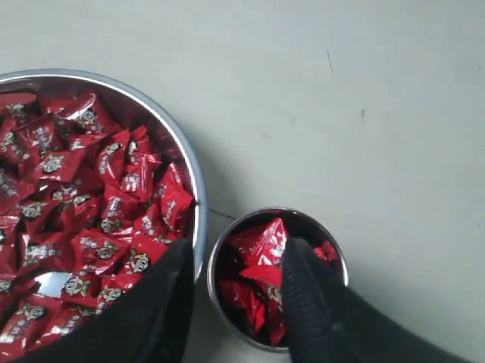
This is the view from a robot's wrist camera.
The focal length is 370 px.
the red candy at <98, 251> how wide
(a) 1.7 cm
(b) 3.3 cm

b

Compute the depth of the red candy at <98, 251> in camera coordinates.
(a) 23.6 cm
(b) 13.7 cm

a

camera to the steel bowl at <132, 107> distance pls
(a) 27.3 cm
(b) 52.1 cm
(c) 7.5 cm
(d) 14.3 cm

a

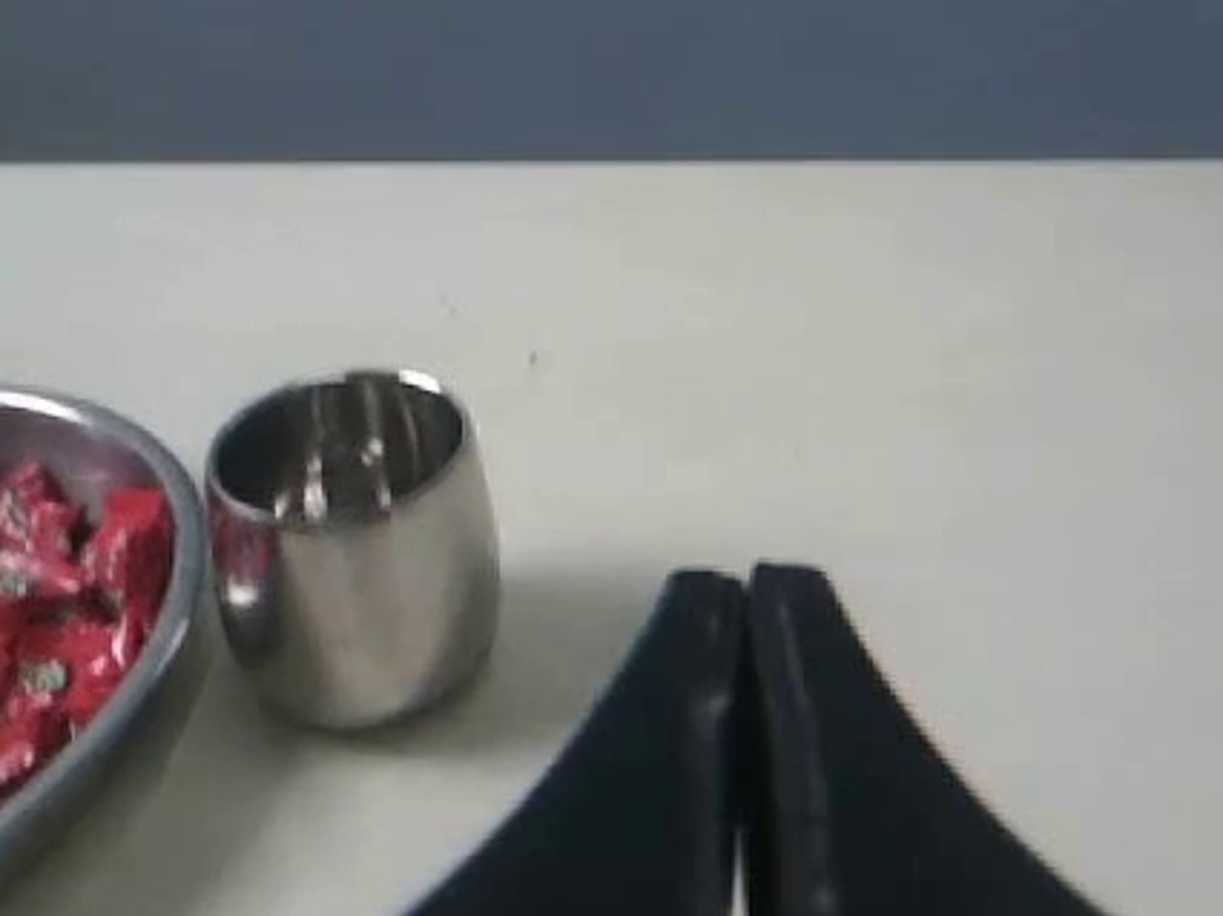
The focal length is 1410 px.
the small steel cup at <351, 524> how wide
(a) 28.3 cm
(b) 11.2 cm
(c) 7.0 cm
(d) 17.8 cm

c

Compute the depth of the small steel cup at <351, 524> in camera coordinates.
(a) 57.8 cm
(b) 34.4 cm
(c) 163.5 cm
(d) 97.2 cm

b

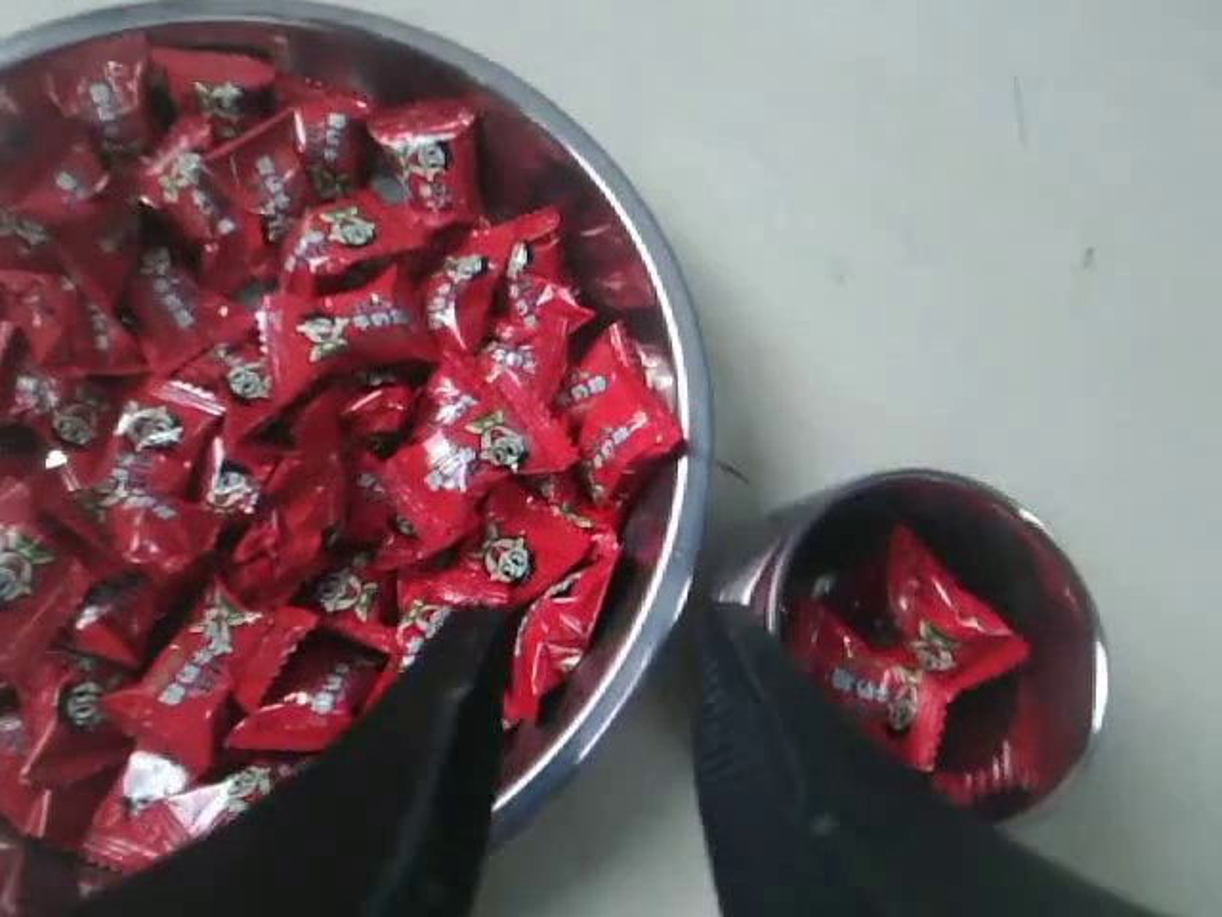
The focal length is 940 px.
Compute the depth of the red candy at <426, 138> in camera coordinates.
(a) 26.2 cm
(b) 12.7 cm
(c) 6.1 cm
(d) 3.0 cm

a

